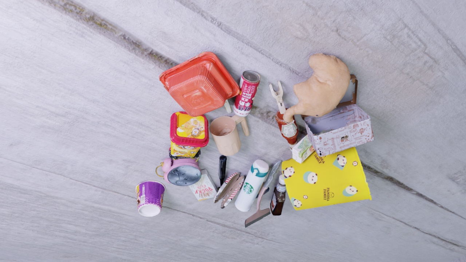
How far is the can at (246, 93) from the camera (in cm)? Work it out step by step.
Endpoints: (253, 70), (239, 116)
Physical size ~ 13.8 cm
Size in the image = sqrt((253 - 239)**2 + (116 - 70)**2) = 48 px
Focal length ~ 330 px
Depth = focal length * physical size / size in the image = 330 * 13.8 / 48 = 94.9 cm
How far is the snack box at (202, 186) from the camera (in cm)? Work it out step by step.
Endpoints: (201, 170), (215, 195)
Physical size ~ 11.0 cm
Size in the image = sqrt((215 - 201)**2 + (195 - 170)**2) = 29 px
Depth = focal length * physical size / size in the image = 330 * 11.0 / 29 = 125.2 cm
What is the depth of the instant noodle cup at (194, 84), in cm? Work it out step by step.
Endpoints: (183, 61), (217, 108)
Physical size ~ 15.6 cm
Size in the image = sqrt((217 - 183)**2 + (108 - 61)**2) = 58 px
Depth = focal length * physical size / size in the image = 330 * 15.6 / 58 = 88.8 cm
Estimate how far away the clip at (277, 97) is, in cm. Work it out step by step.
Endpoints: (271, 84), (281, 114)
Physical size ~ 9.5 cm
Size in the image = sqrt((281 - 271)**2 + (114 - 84)**2) = 32 px
Depth = focal length * physical size / size in the image = 330 * 9.5 / 32 = 98.0 cm
